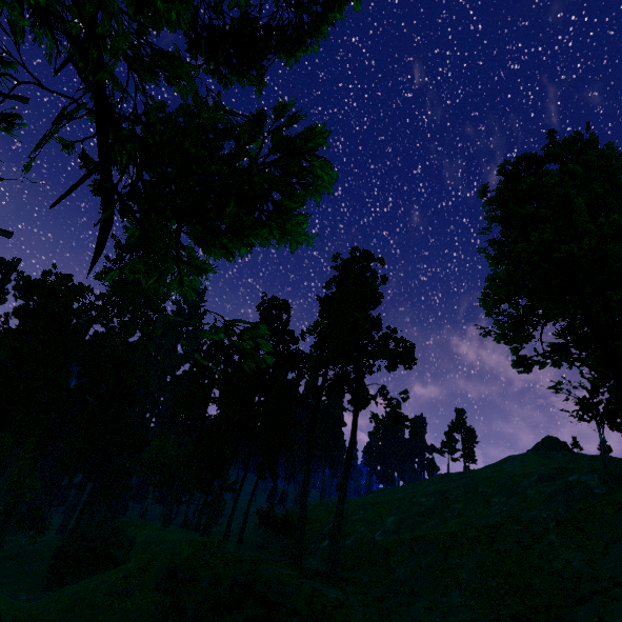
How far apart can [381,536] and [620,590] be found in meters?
22.4

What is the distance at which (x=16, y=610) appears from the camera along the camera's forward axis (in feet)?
87.1

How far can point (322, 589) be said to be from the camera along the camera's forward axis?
945 inches

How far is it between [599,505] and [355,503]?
120 feet

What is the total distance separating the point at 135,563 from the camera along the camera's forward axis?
100 feet

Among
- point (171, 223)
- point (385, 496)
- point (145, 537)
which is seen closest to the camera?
point (171, 223)

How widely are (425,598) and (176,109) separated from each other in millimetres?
33379

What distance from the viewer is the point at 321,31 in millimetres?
5153

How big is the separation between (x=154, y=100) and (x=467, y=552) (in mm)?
34658

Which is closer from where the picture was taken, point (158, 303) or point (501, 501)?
point (501, 501)

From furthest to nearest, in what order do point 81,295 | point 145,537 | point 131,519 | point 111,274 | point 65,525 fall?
point 65,525 → point 81,295 → point 131,519 → point 145,537 → point 111,274

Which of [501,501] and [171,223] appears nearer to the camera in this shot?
[171,223]

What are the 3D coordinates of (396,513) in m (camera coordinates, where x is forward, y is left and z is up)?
(41.53, -10.39, -24.78)

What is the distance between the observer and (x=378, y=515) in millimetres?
42292

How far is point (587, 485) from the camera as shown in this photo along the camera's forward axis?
30.7 meters

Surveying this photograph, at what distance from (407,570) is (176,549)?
2081 centimetres

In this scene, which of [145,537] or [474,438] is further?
[474,438]

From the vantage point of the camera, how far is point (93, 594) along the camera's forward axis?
27.0m

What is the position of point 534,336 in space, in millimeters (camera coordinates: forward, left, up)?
(16784, -10994, -1236)

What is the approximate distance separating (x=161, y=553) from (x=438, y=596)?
945 inches

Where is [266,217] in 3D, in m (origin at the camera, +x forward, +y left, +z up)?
(2.15, 0.29, 0.60)

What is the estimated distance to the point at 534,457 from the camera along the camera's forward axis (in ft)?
179

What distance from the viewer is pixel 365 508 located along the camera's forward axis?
44747 mm
